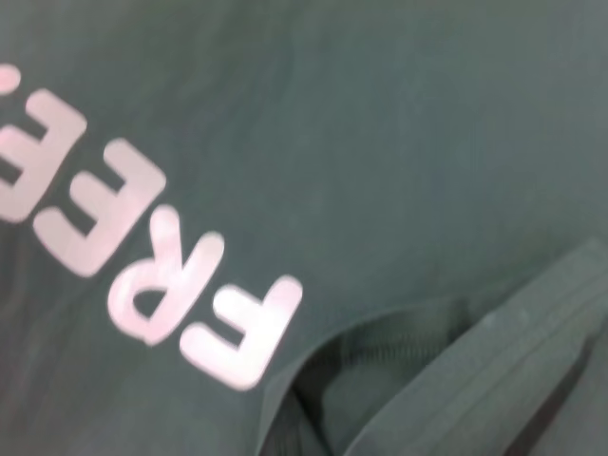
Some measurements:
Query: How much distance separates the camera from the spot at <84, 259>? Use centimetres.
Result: Close to 24.4 centimetres.
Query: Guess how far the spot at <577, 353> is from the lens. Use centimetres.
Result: Depth: 23.2 centimetres.
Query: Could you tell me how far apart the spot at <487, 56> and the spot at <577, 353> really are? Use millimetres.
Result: roughly 144 millimetres
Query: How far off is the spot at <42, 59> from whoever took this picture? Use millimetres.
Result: 271 millimetres, roughly.
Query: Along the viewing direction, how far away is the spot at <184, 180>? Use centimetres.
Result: 25.4 centimetres.
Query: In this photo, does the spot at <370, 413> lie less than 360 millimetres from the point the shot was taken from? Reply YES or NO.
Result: YES
